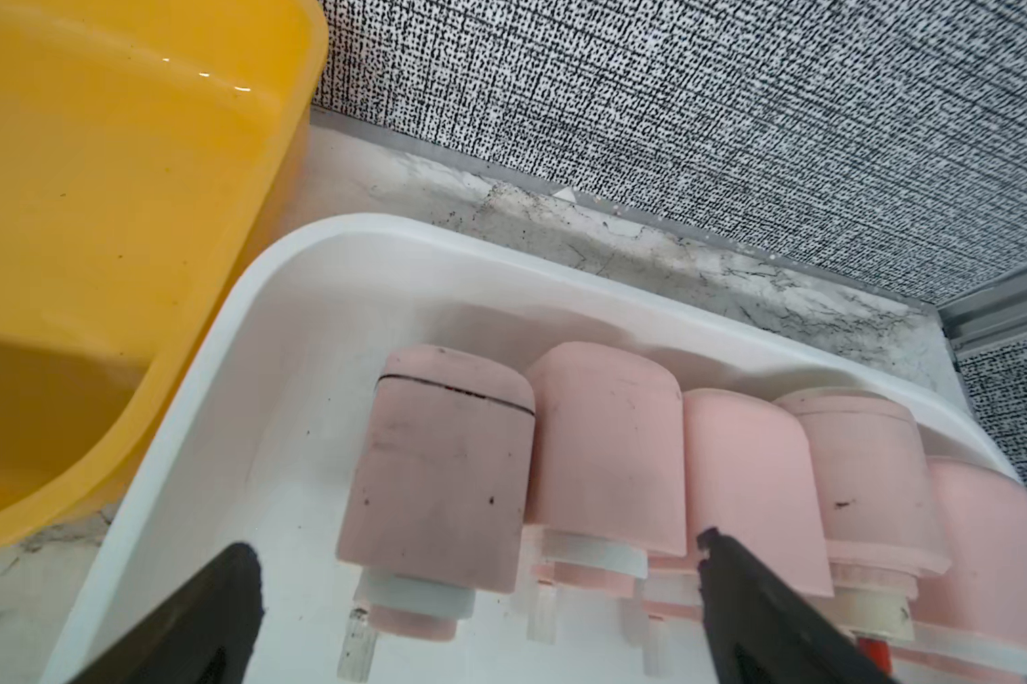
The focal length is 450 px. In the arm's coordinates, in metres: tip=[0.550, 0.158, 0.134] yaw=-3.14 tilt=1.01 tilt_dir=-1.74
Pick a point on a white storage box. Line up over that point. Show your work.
White storage box: pixel (368, 284)
Spot straight below the gripper: (447, 576)
Error right in the image ≈ -0.033 m
Error up in the image ≈ 0.099 m
Image right, in the arm's axes = (cos(yaw), sin(yaw)) = (cos(-3.14), sin(-3.14)) = (-1.000, -0.002)
Image up, in the arm's axes = (-sin(yaw), cos(yaw)) = (0.002, -1.000)
Move = error right × image right + error up × image up = -0.033 × (-1.000, -0.002) + 0.099 × (0.002, -1.000) = (0.033, -0.099) m
New position = tip + move = (0.550, 0.158) + (0.033, -0.099) = (0.583, 0.059) m
Distance to move = √(0.033² + (-0.099)²) = 0.104 m
Lined up before moving (within 0.02 m)? 0.104 ≥ 0.02, so no
